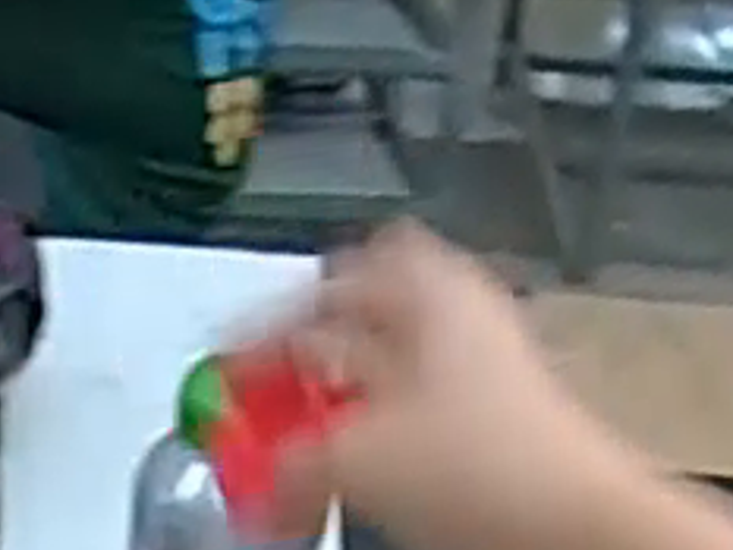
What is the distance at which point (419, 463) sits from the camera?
1.557 feet

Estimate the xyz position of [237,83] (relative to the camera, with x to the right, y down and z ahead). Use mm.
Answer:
(-102, -152, 1536)

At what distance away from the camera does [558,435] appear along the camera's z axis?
0.463m

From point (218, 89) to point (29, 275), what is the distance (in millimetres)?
462

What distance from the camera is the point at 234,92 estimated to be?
1537 millimetres

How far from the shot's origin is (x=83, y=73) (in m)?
1.525

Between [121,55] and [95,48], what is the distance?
0.83 inches

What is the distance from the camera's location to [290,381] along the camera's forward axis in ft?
1.763

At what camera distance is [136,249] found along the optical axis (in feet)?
4.479

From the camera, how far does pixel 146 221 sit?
5.097 ft

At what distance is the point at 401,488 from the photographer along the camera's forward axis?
0.478m

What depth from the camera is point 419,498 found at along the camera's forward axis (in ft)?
1.564

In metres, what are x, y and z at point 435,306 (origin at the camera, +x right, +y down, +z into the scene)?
(0.017, 0.008, 0.482)

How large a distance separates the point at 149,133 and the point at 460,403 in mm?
1084

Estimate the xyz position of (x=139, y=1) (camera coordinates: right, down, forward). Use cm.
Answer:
(-17.5, -21.2, 150.0)

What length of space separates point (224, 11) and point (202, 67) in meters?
0.047
